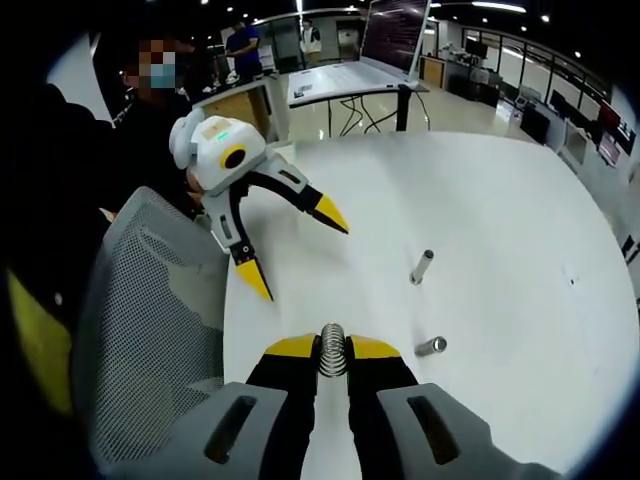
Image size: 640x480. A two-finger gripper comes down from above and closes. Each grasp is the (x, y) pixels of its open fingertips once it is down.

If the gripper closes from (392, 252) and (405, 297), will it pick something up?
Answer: No

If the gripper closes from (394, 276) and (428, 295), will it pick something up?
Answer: No

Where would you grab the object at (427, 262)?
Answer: [[408, 261], [434, 275]]

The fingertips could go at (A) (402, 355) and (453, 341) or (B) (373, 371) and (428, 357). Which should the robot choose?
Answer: A

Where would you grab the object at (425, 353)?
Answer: [[423, 332], [434, 365]]

